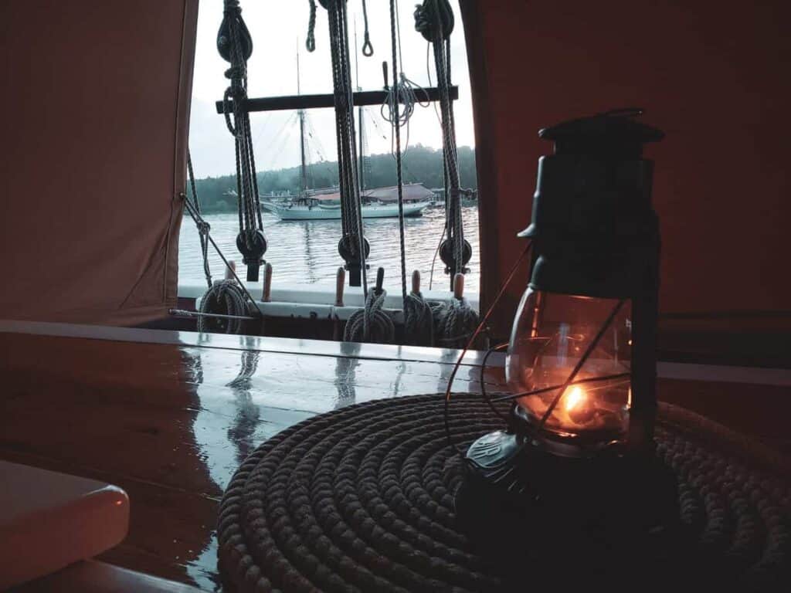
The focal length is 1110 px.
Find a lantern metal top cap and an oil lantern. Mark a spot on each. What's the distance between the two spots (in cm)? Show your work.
Lantern metal top cap: pixel (597, 142), depth ≈ 64.6 cm
Oil lantern: pixel (584, 337), depth ≈ 67.6 cm
Gap in the image plane ≈ 11.5 cm
Depth gap = 67.6 - 64.6 = 3.0 cm
Straight-line distance = √(gap in the image plane² + depth gap²) = √(11.5² + 3.0²) = 11.9 cm
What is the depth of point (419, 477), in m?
0.692
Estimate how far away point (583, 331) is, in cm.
67.5
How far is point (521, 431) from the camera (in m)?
0.673
